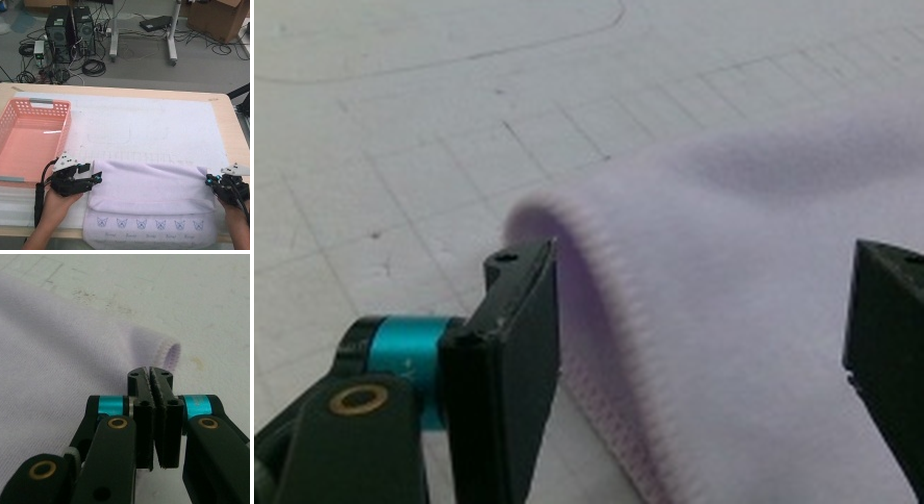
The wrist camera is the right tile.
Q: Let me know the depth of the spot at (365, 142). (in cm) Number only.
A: 16.5
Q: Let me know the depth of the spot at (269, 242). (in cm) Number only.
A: 14.0
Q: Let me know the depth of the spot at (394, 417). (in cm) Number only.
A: 6.6
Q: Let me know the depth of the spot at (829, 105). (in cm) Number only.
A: 20.4
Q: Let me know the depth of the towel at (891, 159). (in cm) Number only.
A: 20.1
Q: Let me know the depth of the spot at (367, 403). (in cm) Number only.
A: 6.8
